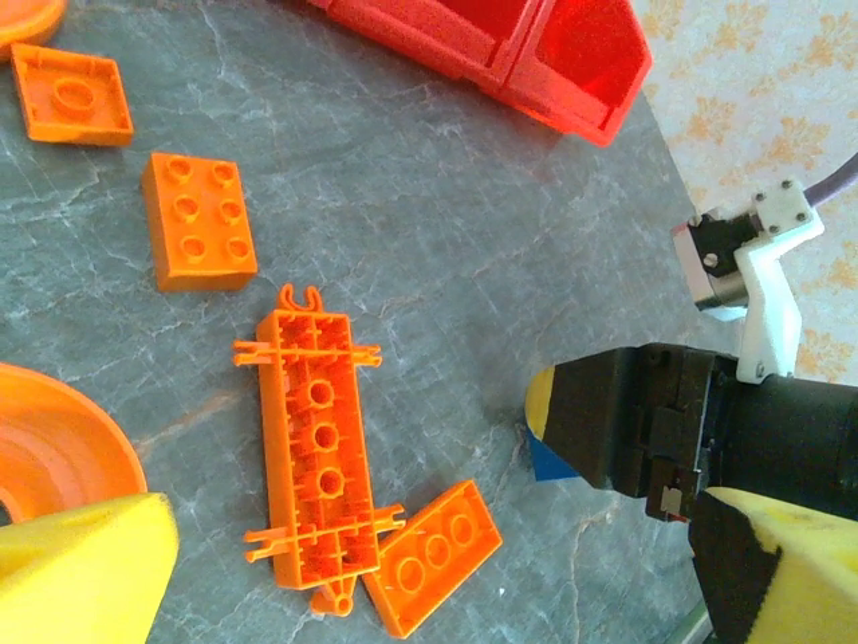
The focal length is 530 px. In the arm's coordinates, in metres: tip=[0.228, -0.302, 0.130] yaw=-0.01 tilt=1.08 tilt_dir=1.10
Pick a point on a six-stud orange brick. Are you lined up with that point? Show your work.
Six-stud orange brick: pixel (195, 197)
Spot straight below the gripper: (211, 547)
Error right in the picture ≈ -0.033 m
Error up in the picture ≈ 0.117 m
Picture right, in the arm's axes = (cos(yaw), sin(yaw)) = (cos(-0.01), sin(-0.01)) = (1.000, -0.010)
Picture up, in the arm's axes = (-sin(yaw), cos(yaw)) = (0.010, 1.000)
Move = error right × picture right + error up × picture up = -0.033 × (1.000, -0.010) + 0.117 × (0.010, 1.000) = (-0.032, 0.117) m
Goal = tip + move = (0.228, -0.302) + (-0.032, 0.117) = (0.196, -0.185) m
Distance to move = √((-0.032)² + 0.117²) = 0.121 m
Lined up (within 0.02 m)? 0.121 ≥ 0.02, so no
